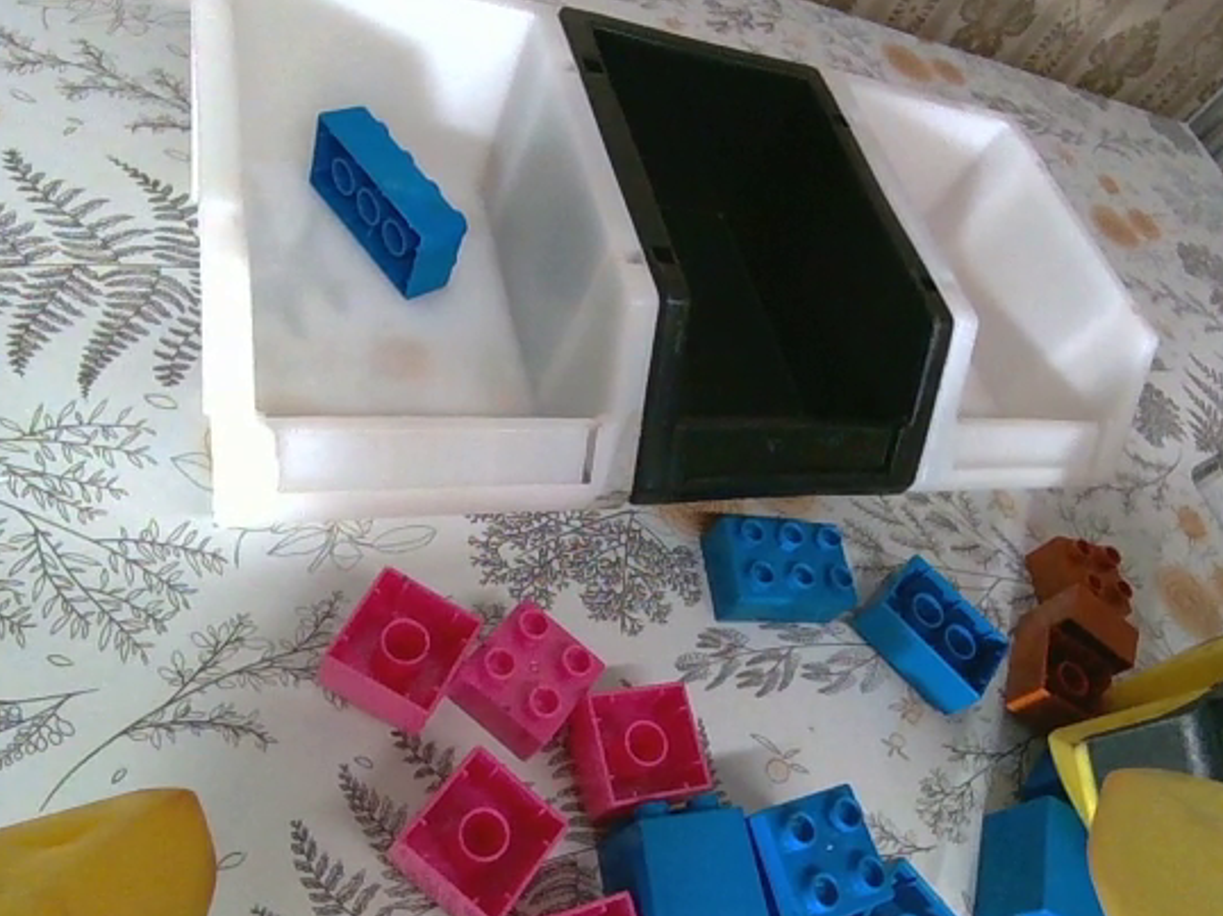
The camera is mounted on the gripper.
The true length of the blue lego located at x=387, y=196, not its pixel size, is 7.0 centimeters.
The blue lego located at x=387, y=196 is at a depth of 30.3 centimeters.
